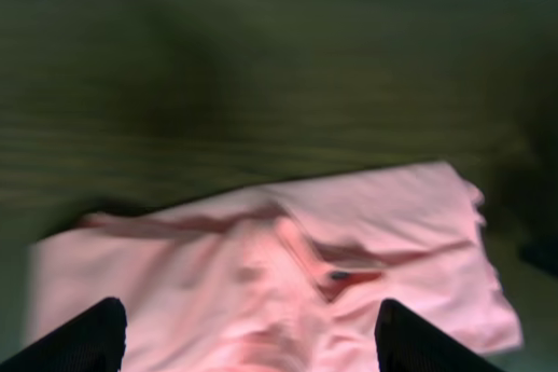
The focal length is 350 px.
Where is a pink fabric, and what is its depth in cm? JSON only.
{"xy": [215, 266], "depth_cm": 26.3}
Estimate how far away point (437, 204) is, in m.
0.337
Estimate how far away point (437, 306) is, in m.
0.317
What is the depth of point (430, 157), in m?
0.360
